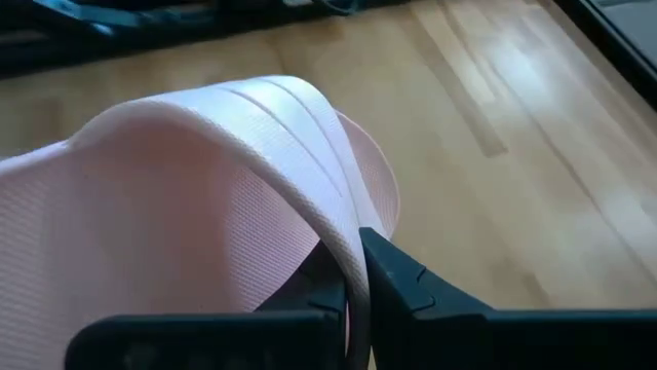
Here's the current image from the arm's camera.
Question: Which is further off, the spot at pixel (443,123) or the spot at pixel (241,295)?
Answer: The spot at pixel (443,123).

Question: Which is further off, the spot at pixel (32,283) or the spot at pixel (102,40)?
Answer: The spot at pixel (102,40).

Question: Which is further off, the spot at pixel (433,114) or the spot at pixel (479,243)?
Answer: The spot at pixel (433,114).

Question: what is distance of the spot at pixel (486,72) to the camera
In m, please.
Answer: ~0.343 m.

